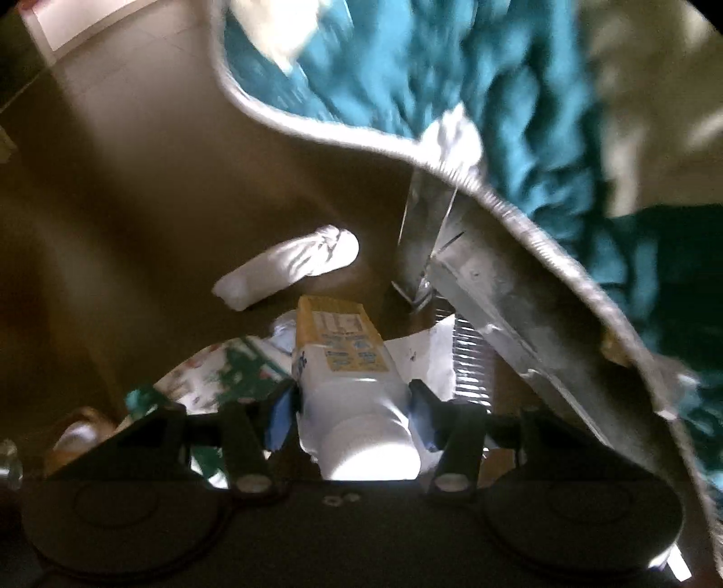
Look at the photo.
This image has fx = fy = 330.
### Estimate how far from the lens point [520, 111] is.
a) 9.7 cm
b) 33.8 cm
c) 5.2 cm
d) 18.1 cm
a

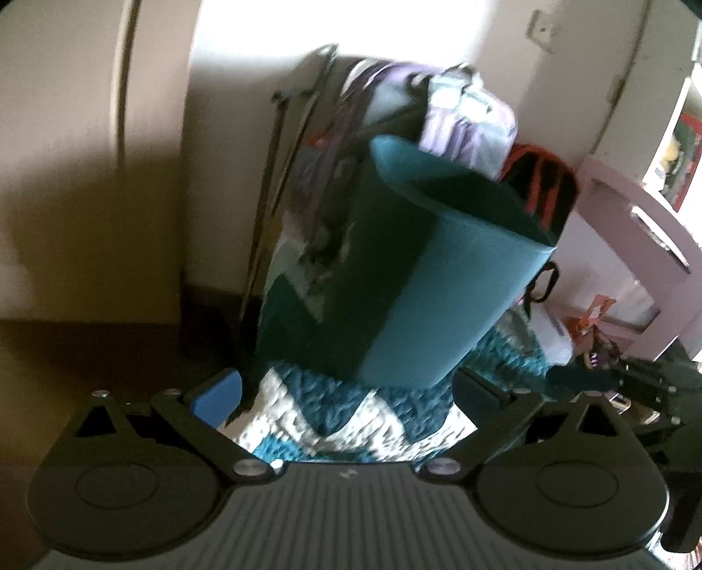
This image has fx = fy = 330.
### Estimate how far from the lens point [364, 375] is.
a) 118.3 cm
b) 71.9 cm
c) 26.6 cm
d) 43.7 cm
d

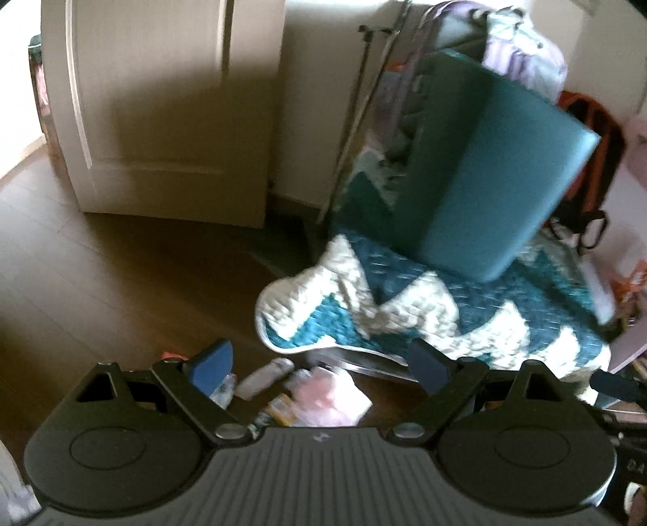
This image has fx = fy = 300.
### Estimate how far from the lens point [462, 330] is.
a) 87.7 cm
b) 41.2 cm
b

